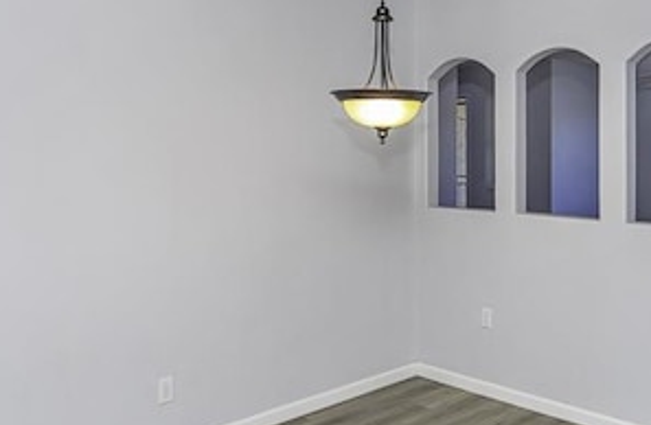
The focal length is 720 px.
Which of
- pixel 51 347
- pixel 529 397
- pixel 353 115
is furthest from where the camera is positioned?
pixel 529 397

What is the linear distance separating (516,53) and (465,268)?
141 cm

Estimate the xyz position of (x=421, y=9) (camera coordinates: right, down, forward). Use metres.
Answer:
(0.66, -1.37, 4.73)

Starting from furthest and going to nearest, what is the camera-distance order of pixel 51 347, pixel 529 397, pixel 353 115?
1. pixel 529 397
2. pixel 51 347
3. pixel 353 115

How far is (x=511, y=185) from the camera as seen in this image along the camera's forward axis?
431 cm

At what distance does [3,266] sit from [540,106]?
4.70 m

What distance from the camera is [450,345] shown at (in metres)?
4.74

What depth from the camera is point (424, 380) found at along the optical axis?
4.87 metres

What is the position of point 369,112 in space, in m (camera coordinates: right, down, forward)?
(0.18, -0.39, 2.79)

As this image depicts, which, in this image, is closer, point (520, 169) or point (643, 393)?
point (643, 393)

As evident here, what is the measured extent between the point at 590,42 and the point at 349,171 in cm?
165

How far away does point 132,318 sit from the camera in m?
3.74

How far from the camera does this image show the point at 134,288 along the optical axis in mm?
3737

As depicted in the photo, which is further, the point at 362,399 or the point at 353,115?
the point at 362,399

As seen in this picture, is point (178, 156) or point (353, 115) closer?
point (353, 115)

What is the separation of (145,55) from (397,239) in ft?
6.52

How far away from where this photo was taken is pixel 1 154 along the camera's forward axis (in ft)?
11.0

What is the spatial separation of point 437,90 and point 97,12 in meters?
2.22

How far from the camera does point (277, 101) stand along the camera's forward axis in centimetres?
414

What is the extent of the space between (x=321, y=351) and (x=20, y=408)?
5.31 ft

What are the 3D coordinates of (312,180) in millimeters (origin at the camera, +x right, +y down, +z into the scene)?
(-56, -192, 4325)

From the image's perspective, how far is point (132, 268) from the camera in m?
3.72

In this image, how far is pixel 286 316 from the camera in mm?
4273
